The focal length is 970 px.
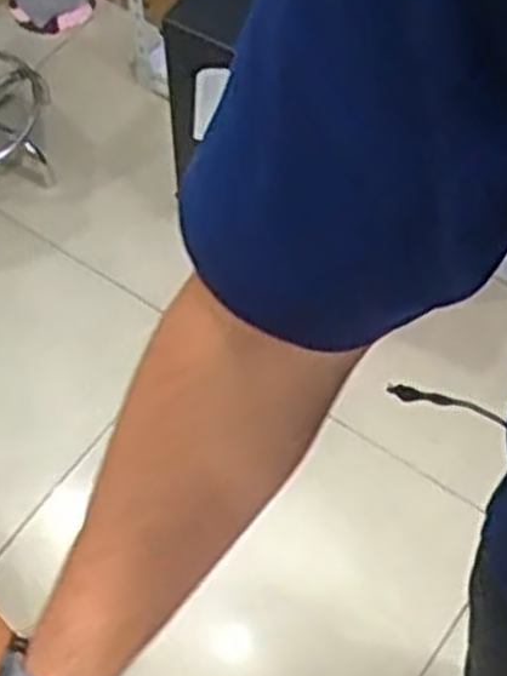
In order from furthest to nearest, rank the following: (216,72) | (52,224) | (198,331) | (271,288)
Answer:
(52,224)
(216,72)
(198,331)
(271,288)

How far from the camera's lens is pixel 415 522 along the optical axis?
1401 millimetres

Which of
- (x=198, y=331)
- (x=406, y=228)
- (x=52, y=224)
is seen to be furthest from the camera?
(x=52, y=224)

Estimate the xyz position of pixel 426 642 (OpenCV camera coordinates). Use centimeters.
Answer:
(25.2, 44.3, 138.1)

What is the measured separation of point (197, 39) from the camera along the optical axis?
1429 millimetres

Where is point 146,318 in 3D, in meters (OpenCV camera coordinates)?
(-0.201, -0.036, 1.809)

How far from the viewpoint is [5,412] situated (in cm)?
161.3

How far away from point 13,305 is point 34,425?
0.738 ft

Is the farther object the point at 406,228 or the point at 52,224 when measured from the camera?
the point at 52,224

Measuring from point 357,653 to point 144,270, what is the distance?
821 mm

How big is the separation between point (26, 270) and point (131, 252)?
8.03 inches

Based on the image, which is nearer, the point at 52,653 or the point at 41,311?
the point at 52,653

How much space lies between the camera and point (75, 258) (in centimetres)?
180.2

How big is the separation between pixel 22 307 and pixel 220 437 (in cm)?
135.3

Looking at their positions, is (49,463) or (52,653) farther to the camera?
(49,463)

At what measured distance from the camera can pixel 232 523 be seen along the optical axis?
0.455 meters

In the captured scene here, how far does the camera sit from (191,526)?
1.428 ft

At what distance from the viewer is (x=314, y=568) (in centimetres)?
134.9

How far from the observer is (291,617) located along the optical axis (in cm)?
133.3

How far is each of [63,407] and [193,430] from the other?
4.195 ft

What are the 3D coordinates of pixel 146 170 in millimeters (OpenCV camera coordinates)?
(-210, -322, 1908)

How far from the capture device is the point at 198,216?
1.313 feet

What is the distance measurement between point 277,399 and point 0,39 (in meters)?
1.759
